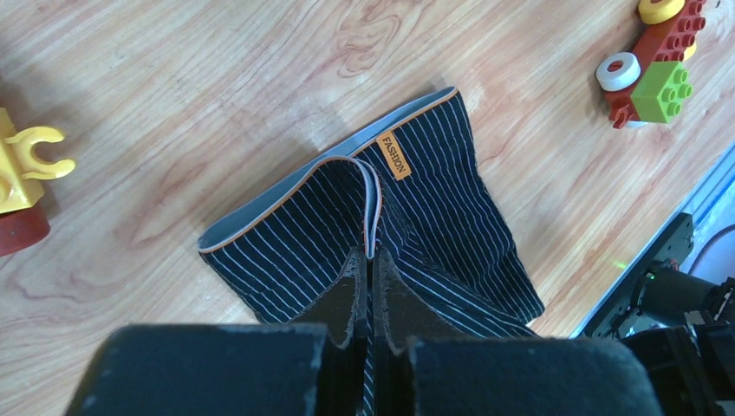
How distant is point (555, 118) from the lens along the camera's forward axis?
0.932ft

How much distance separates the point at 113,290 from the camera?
0.169m

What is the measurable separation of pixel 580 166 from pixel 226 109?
11.21 inches

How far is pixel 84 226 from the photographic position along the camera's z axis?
0.156 meters

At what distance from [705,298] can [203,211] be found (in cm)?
47.4

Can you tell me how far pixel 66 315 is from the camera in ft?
0.533

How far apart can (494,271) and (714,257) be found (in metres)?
0.486

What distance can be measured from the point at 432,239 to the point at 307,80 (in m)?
0.126

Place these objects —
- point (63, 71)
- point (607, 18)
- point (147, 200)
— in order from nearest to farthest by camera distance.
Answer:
1. point (63, 71)
2. point (147, 200)
3. point (607, 18)

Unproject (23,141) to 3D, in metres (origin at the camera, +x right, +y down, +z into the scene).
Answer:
(-0.116, -0.023, 0.123)

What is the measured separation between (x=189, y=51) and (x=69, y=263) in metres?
0.104

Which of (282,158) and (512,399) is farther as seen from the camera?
(282,158)

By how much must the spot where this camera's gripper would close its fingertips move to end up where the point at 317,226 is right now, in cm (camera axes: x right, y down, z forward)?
(-2.9, -0.9, 5.1)

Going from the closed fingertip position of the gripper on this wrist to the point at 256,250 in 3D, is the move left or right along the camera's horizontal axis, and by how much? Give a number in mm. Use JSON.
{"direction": "left", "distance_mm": 58}

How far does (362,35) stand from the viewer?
192mm

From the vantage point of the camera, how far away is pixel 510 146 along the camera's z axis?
0.268 m

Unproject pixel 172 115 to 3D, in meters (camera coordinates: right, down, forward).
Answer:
(-0.087, -0.041, 0.161)

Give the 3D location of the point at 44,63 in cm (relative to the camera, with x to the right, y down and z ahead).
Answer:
(-12.1, -5.4, 13.6)

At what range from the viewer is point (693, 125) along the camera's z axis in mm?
399

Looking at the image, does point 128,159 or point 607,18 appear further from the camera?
point 607,18

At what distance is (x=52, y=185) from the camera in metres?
0.147

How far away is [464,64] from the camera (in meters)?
0.228

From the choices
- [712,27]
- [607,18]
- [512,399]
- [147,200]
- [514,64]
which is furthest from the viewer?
[712,27]

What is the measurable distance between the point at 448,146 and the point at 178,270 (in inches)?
6.47

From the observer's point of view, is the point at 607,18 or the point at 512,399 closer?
the point at 512,399

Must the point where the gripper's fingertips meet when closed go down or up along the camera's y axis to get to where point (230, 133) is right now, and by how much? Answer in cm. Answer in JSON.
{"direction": "up", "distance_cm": 5.4}

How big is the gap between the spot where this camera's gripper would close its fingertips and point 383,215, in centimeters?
6.6
